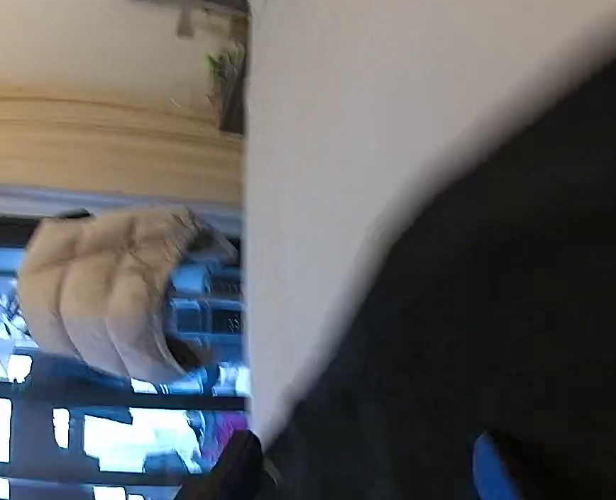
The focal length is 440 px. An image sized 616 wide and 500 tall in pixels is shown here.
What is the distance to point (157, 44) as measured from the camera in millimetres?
1666

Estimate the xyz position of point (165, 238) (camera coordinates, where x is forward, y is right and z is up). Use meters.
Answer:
(1.105, -0.371, 0.038)

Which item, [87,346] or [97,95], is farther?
[97,95]

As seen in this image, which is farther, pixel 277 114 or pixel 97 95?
pixel 97 95

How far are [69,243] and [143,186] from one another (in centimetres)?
49.3

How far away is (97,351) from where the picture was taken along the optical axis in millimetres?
1099

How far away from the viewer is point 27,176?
4.595 ft

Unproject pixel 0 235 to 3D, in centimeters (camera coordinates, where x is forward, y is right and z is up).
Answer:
(146.6, -125.7, 11.4)

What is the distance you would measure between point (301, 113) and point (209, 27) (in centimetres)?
149.9

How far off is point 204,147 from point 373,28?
1.506 metres

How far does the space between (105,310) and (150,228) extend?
244 millimetres

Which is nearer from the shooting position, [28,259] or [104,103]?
[28,259]

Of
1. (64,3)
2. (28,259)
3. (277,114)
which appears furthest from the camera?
(64,3)

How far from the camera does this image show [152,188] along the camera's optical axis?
1.555 meters

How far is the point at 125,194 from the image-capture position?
1.511 m

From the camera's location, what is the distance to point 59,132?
1535 millimetres

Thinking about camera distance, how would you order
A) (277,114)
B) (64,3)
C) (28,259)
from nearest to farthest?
(277,114)
(28,259)
(64,3)

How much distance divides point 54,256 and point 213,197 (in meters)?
0.661

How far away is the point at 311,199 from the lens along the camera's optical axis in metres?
0.333

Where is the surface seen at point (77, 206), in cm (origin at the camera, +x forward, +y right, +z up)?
(150.1, -87.9, 19.5)

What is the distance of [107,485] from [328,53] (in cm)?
130.4

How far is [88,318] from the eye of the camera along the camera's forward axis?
1.055 m

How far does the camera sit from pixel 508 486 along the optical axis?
0.243 feet
